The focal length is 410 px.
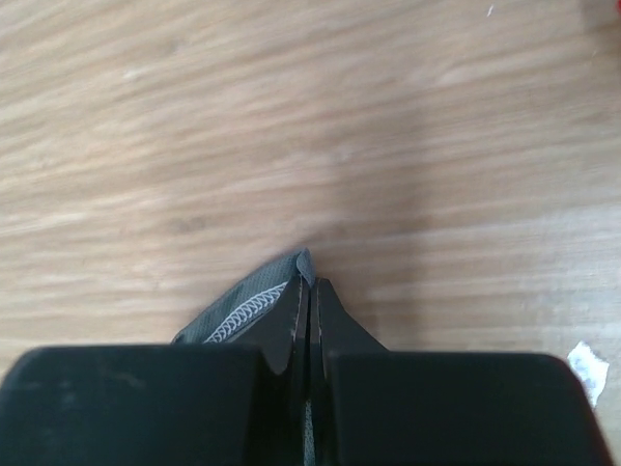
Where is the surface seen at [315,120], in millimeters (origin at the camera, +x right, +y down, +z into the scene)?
(2, -39, 141)

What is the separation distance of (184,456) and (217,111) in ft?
0.46

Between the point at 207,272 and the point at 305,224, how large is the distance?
4.9cm

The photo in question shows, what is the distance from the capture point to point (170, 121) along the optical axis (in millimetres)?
162

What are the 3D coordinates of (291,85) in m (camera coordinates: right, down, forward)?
(-0.006, -0.051, 0.142)

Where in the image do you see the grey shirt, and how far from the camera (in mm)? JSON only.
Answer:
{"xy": [245, 310], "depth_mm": 158}

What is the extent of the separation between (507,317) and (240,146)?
0.366 feet

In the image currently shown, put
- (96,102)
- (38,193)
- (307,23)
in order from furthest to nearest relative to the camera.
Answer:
(38,193)
(96,102)
(307,23)

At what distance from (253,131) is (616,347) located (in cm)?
13.9

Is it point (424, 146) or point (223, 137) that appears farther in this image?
point (223, 137)

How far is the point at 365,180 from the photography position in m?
0.14

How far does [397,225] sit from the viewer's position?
0.14 m

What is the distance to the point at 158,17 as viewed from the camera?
155 mm

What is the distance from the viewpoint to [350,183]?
5.57 inches

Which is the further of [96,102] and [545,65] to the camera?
[96,102]

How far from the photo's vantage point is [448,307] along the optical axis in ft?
0.45

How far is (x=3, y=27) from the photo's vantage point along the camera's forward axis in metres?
0.18

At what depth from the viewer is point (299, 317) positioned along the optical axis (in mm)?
102
